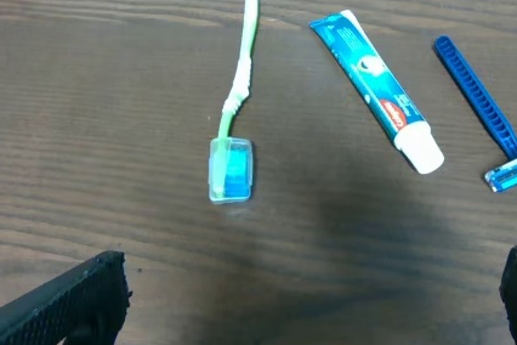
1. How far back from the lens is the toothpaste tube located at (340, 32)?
around 0.269 m
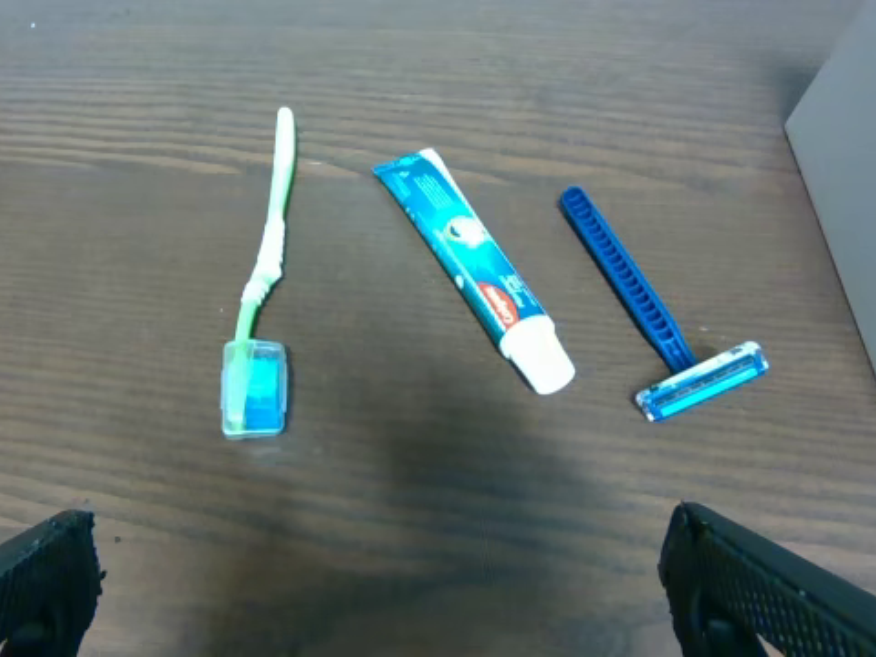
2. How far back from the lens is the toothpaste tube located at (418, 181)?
around 0.269 m
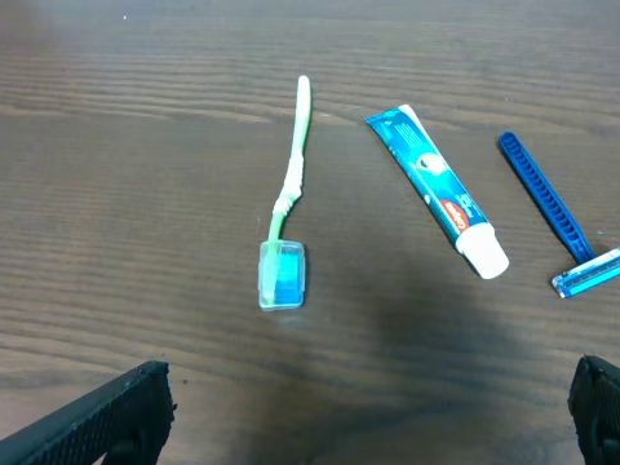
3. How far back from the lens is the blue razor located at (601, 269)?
around 0.214 m
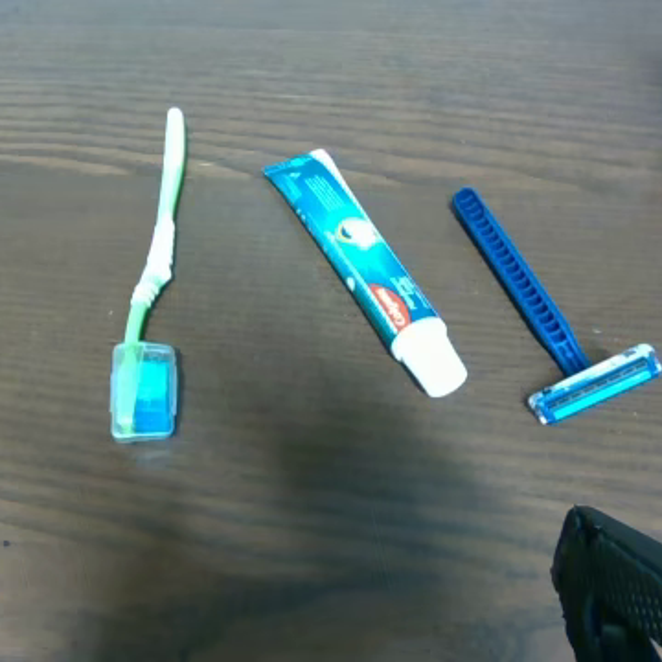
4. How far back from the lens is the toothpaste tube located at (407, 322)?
around 0.221 m
